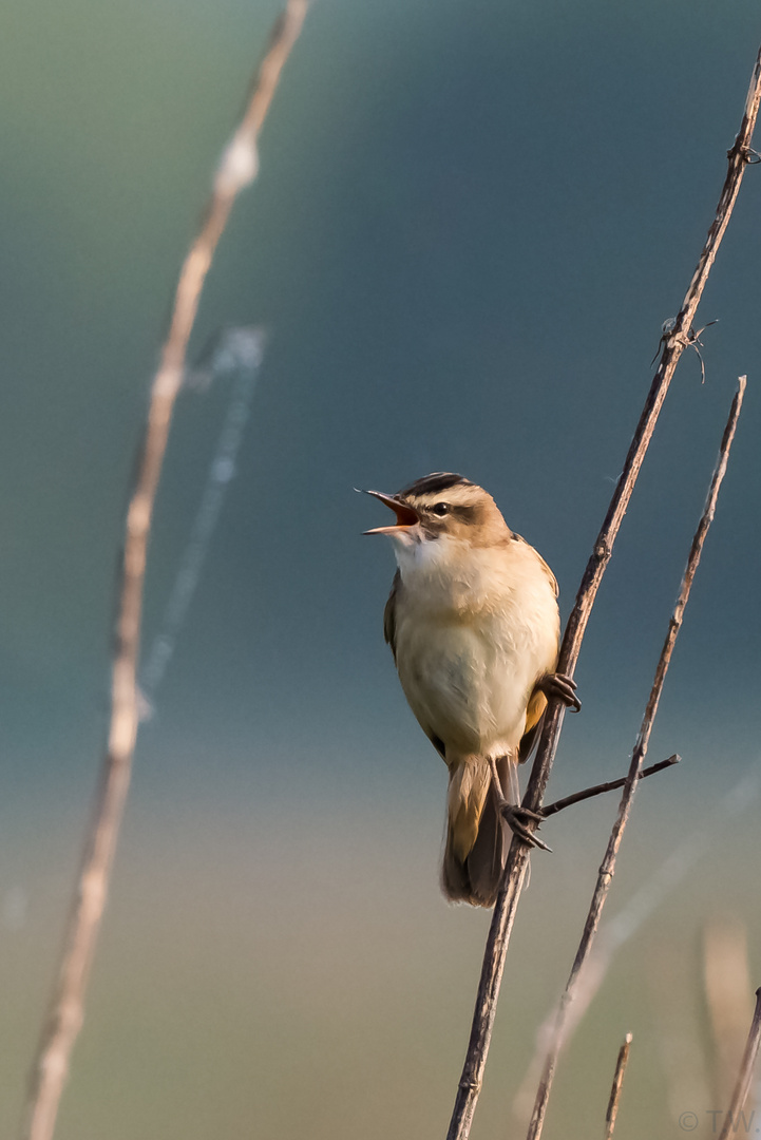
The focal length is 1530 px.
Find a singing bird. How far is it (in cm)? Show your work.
Pixel: (472, 660)
Edge pixels: (448, 472), (492, 903)
Size in pixels = √((492 - 448)² + (903 - 472)²) = 433 px
Real size ≈ 11.0 cm
Depth = focal length × real size / size in pixels = 1530 × 11.0 / 433 = 38.9 cm
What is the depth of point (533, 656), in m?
0.382
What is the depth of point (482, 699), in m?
0.389
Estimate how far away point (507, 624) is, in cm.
38.2
